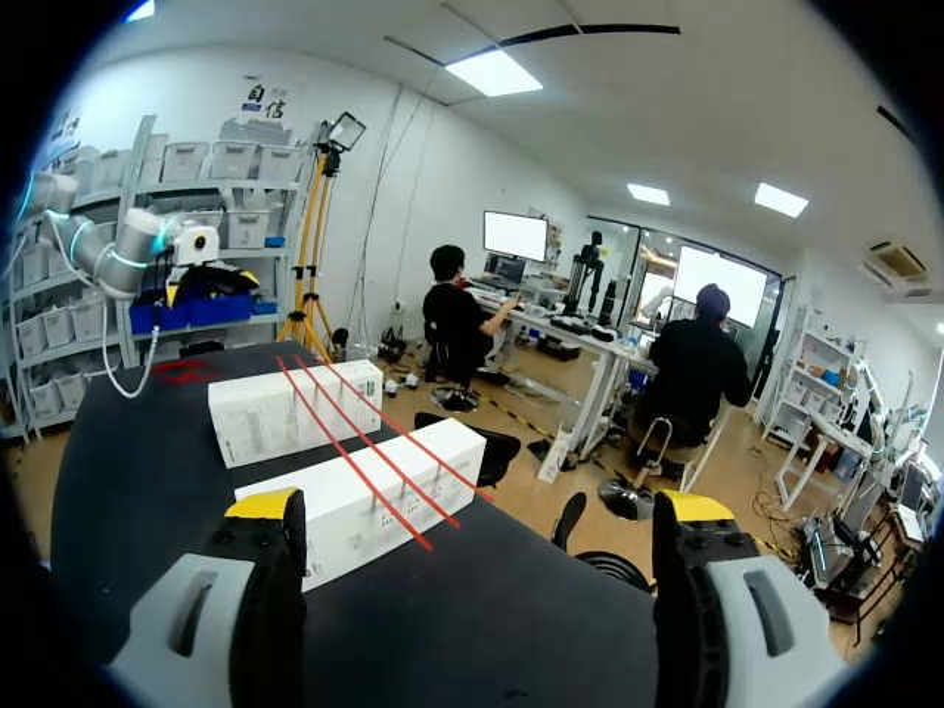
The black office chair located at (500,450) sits 848 mm from the camera.
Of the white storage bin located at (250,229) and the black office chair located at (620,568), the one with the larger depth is the white storage bin.
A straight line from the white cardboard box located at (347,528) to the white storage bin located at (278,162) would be 2018 mm long.
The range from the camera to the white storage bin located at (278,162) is 1283 mm.
